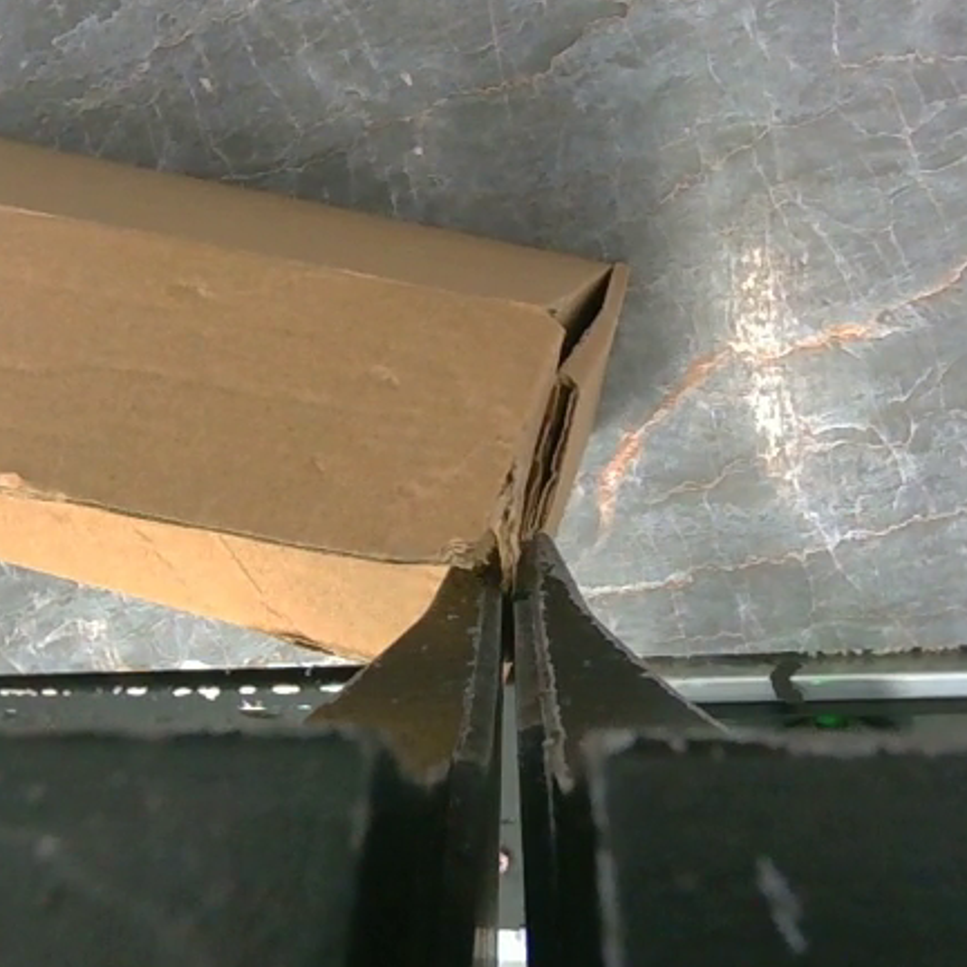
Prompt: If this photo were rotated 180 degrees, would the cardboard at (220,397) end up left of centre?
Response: no

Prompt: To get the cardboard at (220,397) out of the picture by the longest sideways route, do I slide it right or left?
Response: right

